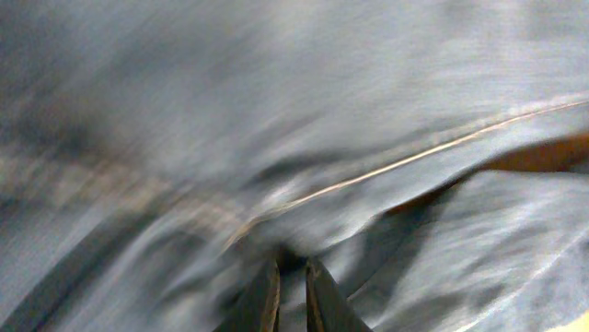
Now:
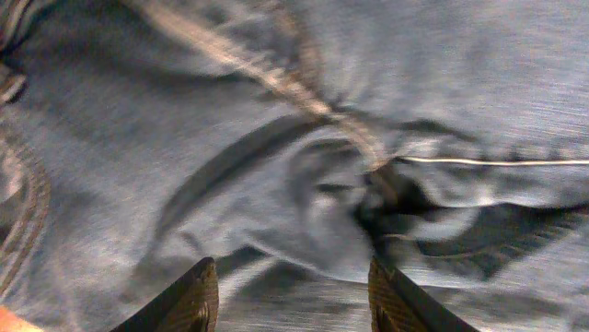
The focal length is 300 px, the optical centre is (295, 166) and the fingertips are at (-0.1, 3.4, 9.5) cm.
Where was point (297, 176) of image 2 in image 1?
[148, 283]
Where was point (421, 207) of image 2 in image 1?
[301, 261]
